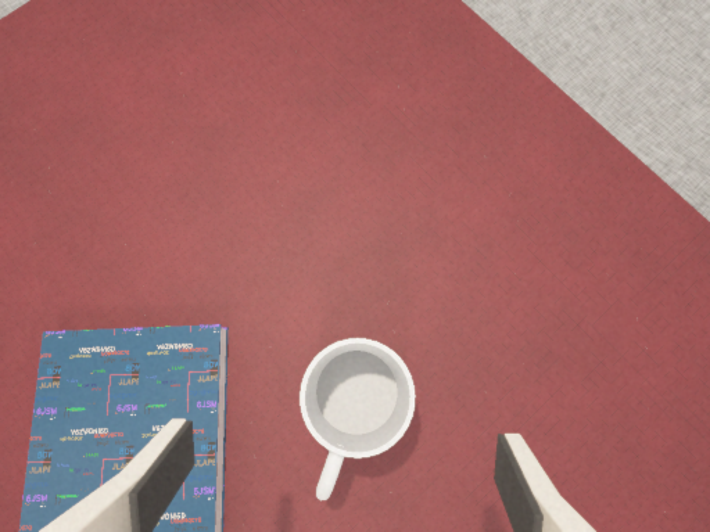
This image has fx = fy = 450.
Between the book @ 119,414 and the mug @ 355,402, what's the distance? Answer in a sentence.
The vector from the book @ 119,414 to the mug @ 355,402 has a length of 181 mm.
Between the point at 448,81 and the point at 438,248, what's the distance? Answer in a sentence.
The vector from the point at 448,81 to the point at 438,248 has a length of 170 mm.
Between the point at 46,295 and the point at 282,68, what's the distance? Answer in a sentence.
The vector from the point at 46,295 to the point at 282,68 has a length of 298 mm.
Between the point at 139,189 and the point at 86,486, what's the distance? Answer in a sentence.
The vector from the point at 139,189 to the point at 86,486 has a length of 247 mm.
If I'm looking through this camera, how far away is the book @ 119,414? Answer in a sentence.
The distance between the lens and the book @ 119,414 is 346 mm.
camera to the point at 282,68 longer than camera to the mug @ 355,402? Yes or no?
Yes.
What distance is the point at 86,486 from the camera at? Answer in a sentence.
The distance from the camera to the point at 86,486 is 334 mm.
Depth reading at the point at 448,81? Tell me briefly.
The point at 448,81 is at a depth of 442 mm.
